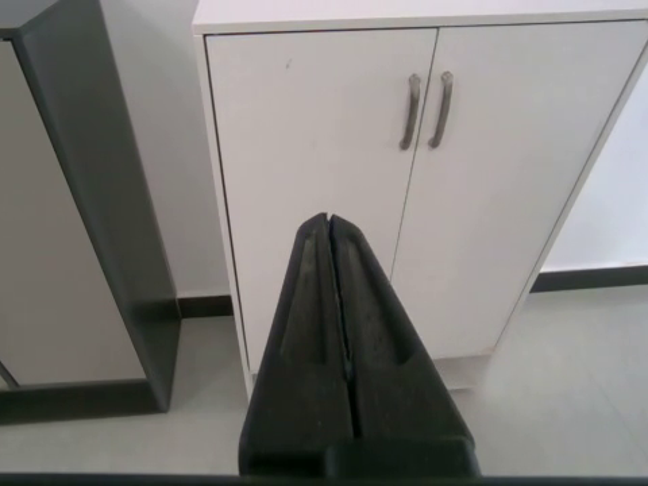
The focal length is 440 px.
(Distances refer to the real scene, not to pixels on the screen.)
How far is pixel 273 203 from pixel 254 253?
71mm

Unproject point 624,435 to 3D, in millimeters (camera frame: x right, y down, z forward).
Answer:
(481, 309, 735)

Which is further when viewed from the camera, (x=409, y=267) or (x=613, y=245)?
(x=613, y=245)

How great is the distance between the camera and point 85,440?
25.87 inches

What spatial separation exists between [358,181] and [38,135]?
0.300 meters

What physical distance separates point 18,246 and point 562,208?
0.604 m

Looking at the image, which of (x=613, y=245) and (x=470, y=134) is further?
(x=613, y=245)

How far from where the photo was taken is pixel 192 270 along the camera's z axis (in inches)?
30.78

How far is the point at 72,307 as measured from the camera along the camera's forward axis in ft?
1.671

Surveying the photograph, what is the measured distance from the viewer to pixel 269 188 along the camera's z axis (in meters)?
0.444

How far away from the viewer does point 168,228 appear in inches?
28.18

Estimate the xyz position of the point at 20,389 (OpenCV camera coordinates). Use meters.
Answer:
(-0.439, 0.212, 0.603)

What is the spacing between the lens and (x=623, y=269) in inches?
37.03

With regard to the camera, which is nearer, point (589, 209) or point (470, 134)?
point (470, 134)

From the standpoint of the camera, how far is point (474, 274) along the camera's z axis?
584 mm

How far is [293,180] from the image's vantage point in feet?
1.453

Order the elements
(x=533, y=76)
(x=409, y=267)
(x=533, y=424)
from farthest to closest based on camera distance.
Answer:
1. (x=533, y=424)
2. (x=409, y=267)
3. (x=533, y=76)

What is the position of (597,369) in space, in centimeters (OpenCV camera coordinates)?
(48.4, 22.5, 81.2)

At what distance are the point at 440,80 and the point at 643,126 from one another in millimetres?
511

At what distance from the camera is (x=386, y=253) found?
53.2 centimetres

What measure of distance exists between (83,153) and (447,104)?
356mm

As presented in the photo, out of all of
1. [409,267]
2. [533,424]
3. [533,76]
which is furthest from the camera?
[533,424]

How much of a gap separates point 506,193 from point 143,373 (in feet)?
1.746
